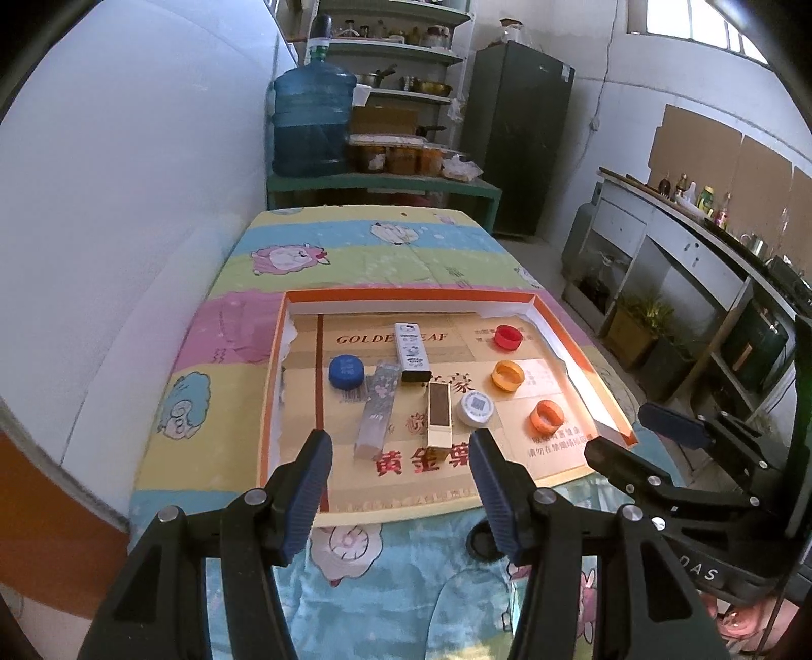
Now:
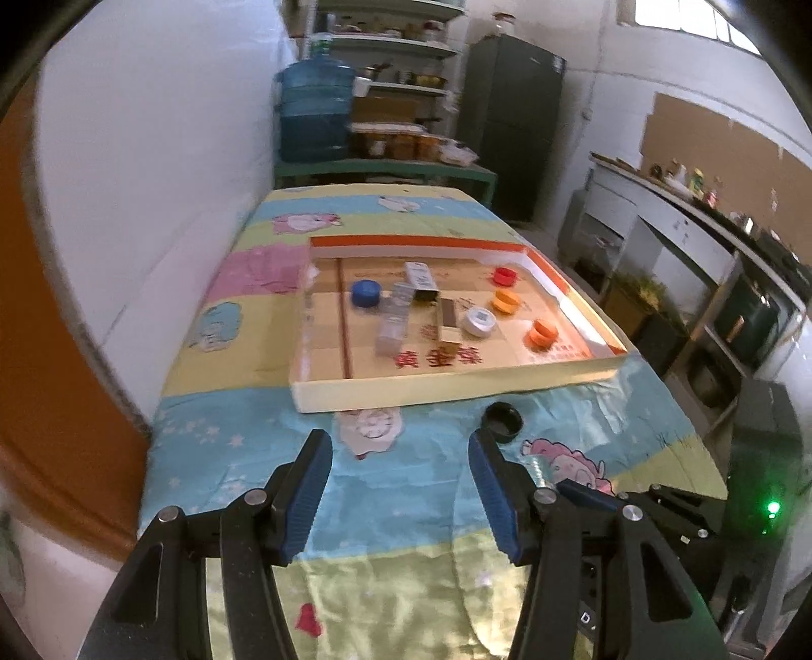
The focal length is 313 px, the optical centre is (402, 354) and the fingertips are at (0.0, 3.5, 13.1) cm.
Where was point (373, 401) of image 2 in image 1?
[349, 517]
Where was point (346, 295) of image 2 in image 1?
[324, 373]
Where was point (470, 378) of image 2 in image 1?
[458, 487]
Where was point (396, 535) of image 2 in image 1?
[370, 657]
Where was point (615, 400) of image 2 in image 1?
[618, 494]
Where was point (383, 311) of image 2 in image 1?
[366, 398]
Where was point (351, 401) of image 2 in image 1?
[326, 516]
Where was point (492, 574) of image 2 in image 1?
out of view
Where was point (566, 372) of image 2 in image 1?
[568, 468]
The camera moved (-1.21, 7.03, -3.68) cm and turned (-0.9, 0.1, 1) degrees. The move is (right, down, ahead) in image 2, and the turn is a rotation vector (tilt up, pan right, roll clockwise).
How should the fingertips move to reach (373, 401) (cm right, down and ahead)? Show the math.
Match in image 1: (349, 517)
Lens distortion: too large to triangulate
Depth ≈ 20.8 cm
Right of the camera = (x - centre x) * depth / focal length = (373 - 402) * 20.8 / 313 = -1.9 cm
Down from the camera = (y - centre y) * depth / focal length = (401 - 354) * 20.8 / 313 = 3.1 cm
Offset = (right, down, depth) - fingertips = (-1.9, 3.1, 20.8) - (0.0, 3.5, 13.1) = (-1.9, -0.4, 7.7) cm
Would the fingertips close on that exact spot? no
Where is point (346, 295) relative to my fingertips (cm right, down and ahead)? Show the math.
Match in image 1: (324, 373)
Lens distortion: small
Corrected for the turn = (324, 373) rotated by (0.9, -0.1, -1) degrees = (324, 369)
Shift in y = 369 - 295 = 74 px
Pixels from centre = 369 - 354 = 15 px
Depth = (focal length * move down - pixels from centre * move ahead) / shift = (313 * 7.03 - 15 * (-3.68)) / 74 = (2200.39 - (-55.2)) / 74 = 2255.59 / 74 = 30.5 cm
Right of the camera ≈ -5.6 cm
Down from the camera ≈ -5.9 cm
Offset = (right, down, depth) - fingertips = (-5.6, -5.9, 30.5) - (0.0, 3.5, 13.1) = (-5.6, -9.4, 17.4) cm
Would the fingertips close on that exact spot? no
